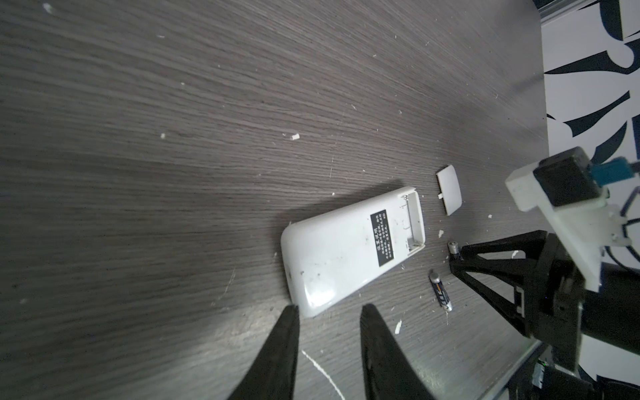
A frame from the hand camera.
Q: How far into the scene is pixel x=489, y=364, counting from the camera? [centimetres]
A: 29.9 centimeters
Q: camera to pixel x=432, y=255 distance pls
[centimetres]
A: 23.7 centimeters
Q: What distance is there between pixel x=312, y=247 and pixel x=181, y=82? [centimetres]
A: 10.9 centimeters
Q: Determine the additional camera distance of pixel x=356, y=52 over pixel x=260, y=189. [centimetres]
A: 5.3 centimeters
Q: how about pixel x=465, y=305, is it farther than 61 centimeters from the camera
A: no
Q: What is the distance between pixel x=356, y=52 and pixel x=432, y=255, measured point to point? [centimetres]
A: 19.9 centimeters
